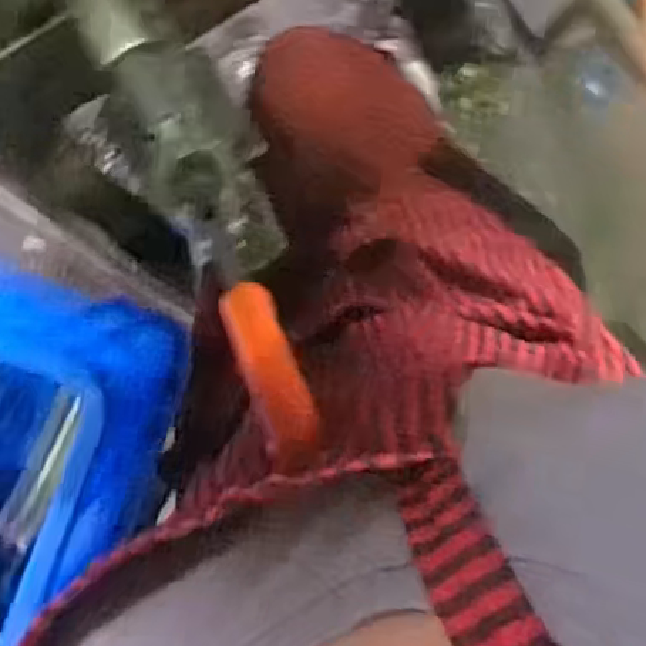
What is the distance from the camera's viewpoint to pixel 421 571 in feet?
0.78

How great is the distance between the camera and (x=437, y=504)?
0.831 feet

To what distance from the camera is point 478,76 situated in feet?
3.89

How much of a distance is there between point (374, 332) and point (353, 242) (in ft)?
0.28

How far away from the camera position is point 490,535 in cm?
23.6

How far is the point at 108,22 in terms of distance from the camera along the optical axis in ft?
1.43

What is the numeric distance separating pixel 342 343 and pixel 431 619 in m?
0.33

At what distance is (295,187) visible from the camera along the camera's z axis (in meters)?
0.68

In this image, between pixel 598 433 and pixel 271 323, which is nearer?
pixel 598 433

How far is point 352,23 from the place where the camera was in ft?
3.58

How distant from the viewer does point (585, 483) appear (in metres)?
0.23

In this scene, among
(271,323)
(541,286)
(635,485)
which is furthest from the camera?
(541,286)

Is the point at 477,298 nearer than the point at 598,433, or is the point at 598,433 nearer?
the point at 598,433

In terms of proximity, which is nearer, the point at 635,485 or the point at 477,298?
the point at 635,485

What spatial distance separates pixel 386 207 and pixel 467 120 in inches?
25.94

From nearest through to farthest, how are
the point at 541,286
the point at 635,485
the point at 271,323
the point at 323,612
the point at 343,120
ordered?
the point at 635,485 < the point at 323,612 < the point at 271,323 < the point at 541,286 < the point at 343,120

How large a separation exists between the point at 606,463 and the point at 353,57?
49.6 cm

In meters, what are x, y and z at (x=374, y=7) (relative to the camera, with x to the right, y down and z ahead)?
(0.067, -0.405, 1.082)

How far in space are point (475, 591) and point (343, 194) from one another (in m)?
0.46

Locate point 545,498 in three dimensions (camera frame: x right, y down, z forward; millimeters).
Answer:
(58, 45, 232)

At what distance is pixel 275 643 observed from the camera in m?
0.25

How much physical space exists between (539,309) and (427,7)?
65.2cm

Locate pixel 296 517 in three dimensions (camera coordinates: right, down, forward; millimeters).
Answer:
(-8, 62, 290)
